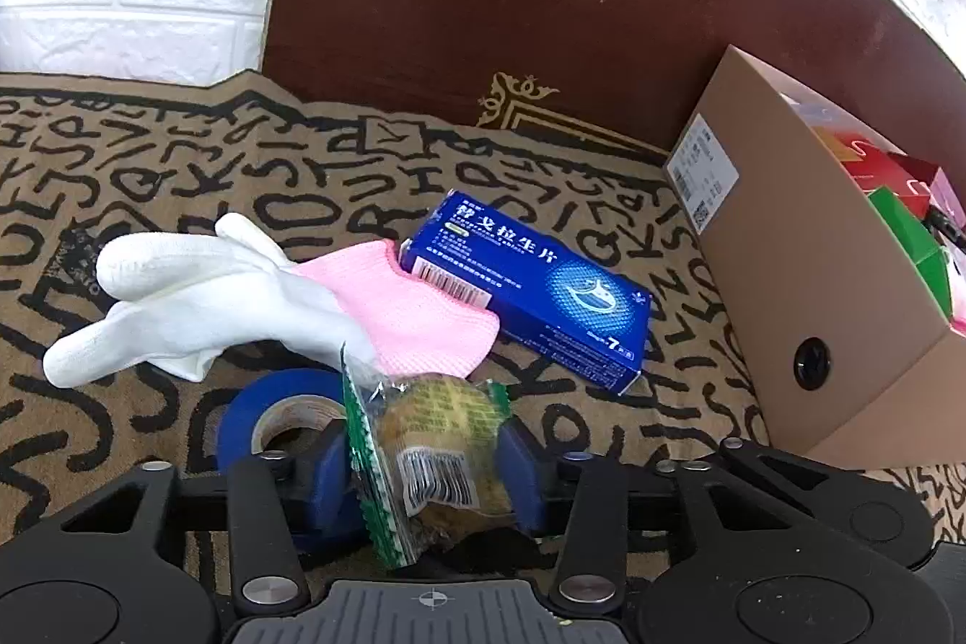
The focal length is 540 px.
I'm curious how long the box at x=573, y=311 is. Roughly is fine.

11 centimeters end to end.

